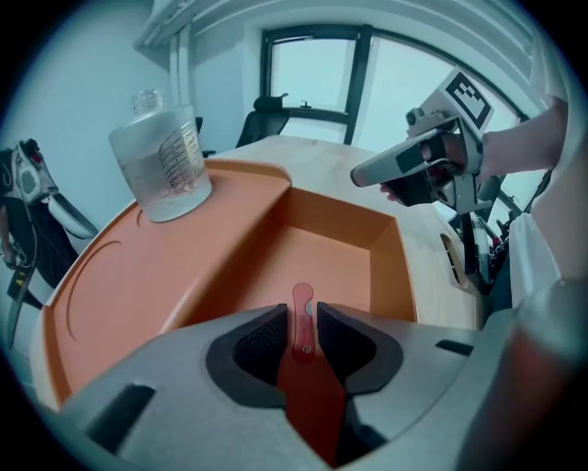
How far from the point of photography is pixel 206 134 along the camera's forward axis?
120.4cm

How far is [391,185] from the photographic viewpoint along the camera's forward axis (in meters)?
0.154

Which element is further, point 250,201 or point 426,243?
point 426,243

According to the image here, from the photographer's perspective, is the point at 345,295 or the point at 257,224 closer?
the point at 257,224

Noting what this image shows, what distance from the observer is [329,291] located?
12.4 centimetres

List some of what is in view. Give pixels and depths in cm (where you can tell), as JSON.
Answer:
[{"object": "slim red utility knife", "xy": [303, 303]}, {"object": "orange box", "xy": [367, 261], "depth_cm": 15.0}]

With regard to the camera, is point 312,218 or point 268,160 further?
point 268,160

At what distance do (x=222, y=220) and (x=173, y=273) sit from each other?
4.5cm

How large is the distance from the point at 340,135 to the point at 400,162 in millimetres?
1364

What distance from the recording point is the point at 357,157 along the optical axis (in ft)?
1.618

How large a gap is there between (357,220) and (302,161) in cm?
32.6

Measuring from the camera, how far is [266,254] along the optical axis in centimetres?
14.3

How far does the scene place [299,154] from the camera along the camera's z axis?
44.5 centimetres

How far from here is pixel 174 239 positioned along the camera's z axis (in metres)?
0.072

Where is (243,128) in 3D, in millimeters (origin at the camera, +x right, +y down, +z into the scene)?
(-512, -1006, 1064)

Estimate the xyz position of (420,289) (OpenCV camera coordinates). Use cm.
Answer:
(15.2, 6.7, 13.3)

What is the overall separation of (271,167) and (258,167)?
0.014m

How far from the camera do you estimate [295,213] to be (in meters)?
0.157
